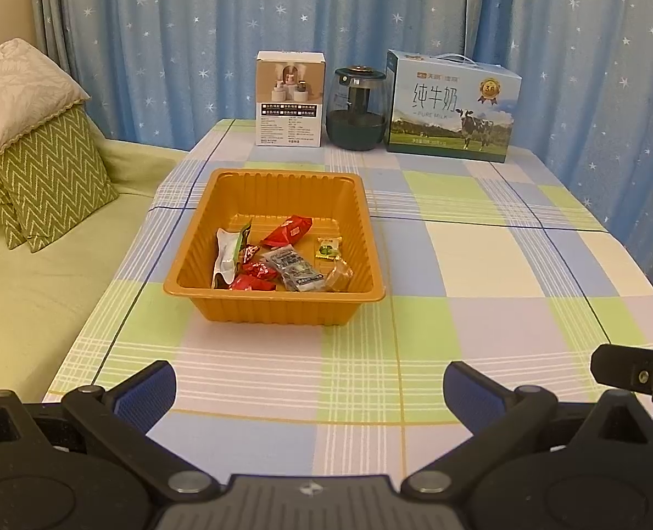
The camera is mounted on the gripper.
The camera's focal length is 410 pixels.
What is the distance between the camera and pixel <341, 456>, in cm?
32.0 cm

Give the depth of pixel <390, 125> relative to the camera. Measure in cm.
80.5 cm

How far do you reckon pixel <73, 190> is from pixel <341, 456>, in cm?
118.3 cm

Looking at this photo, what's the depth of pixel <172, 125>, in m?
1.328 m

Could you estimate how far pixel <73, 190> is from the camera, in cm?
109.4 cm

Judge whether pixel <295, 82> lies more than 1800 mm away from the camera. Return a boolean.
false

